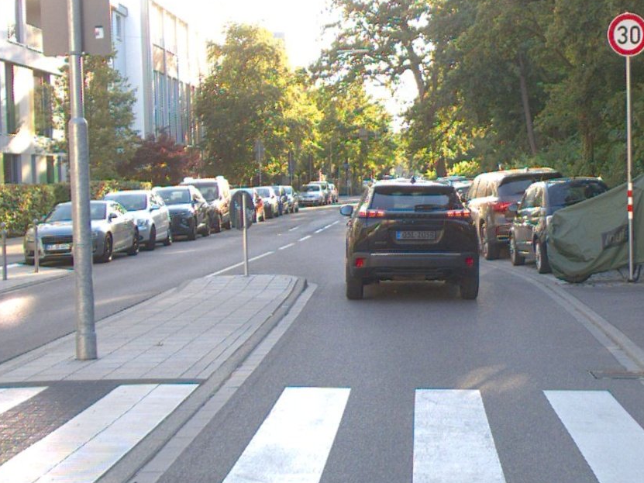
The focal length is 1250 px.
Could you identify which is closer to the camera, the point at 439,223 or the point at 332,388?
the point at 332,388

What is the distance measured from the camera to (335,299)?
16859 millimetres

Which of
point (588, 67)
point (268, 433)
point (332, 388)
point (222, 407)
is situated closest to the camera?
point (268, 433)

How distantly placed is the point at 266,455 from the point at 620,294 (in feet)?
32.8

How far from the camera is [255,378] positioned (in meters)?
10.2

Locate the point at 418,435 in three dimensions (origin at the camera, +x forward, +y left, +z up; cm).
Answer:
(797, -62, -117)

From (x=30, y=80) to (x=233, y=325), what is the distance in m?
46.6

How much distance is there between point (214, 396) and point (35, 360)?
283 cm

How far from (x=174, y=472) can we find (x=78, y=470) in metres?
0.53

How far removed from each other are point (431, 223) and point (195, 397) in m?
6.93

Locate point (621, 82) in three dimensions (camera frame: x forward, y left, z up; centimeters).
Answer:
(3020, -737, 373)

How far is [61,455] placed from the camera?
7.44m

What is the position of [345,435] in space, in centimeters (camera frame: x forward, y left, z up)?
(801, -15, -117)

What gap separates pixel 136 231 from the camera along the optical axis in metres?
31.7

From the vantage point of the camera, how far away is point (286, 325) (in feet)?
46.0

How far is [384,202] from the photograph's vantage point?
52.4ft

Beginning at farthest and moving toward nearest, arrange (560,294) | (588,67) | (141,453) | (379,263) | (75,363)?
1. (588,67)
2. (560,294)
3. (379,263)
4. (75,363)
5. (141,453)

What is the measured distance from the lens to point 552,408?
879 cm

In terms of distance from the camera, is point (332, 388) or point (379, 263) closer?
point (332, 388)

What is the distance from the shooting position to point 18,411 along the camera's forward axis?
29.3 feet

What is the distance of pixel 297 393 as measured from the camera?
948 centimetres

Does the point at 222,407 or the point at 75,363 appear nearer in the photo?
the point at 222,407

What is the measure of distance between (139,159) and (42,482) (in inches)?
2517
